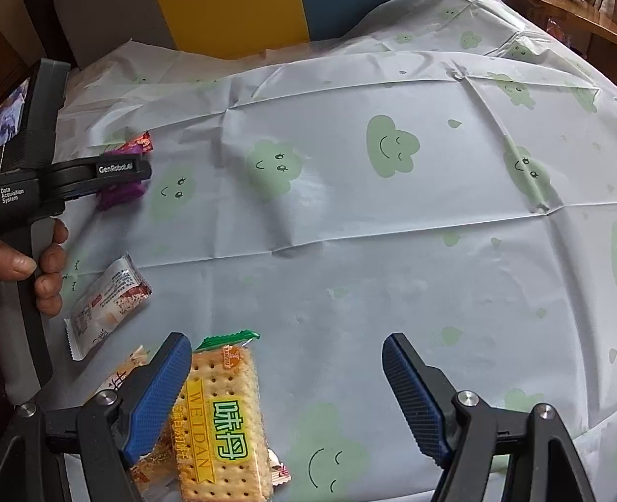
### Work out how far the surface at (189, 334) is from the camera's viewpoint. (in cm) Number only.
18.5

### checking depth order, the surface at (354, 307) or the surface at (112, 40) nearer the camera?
surface at (354, 307)

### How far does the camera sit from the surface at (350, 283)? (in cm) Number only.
18.6

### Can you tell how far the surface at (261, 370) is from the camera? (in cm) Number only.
16.9

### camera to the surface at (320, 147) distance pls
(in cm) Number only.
23.7

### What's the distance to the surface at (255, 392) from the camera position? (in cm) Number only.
14.3

